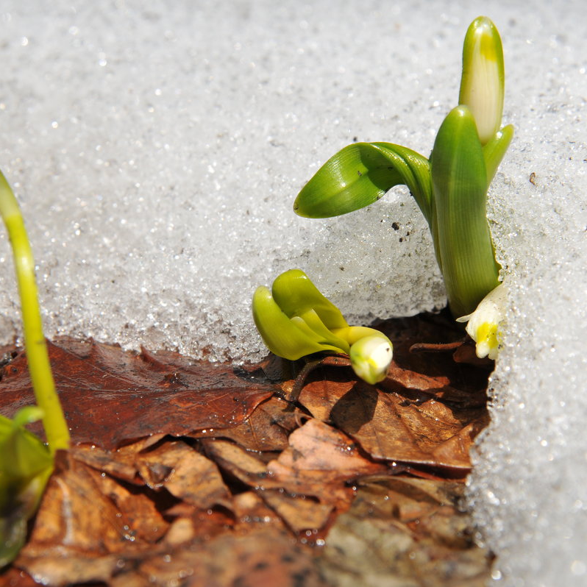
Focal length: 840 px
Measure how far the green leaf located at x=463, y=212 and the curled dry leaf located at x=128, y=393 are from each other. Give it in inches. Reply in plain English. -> Roughly 3.1 inches in a straight line.
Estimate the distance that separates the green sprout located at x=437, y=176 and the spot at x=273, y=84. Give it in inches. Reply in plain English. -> Just about 4.1 inches.
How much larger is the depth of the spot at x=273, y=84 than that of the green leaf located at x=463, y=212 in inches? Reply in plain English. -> My estimate is 3.5 inches.
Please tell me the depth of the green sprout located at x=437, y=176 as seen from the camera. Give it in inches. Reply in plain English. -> Around 6.2 inches.
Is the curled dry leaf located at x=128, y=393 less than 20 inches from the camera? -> yes
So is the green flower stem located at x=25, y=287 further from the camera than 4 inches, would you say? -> yes
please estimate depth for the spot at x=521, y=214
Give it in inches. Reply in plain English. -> Depth: 7.1 inches.
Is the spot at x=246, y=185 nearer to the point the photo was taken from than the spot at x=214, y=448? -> no
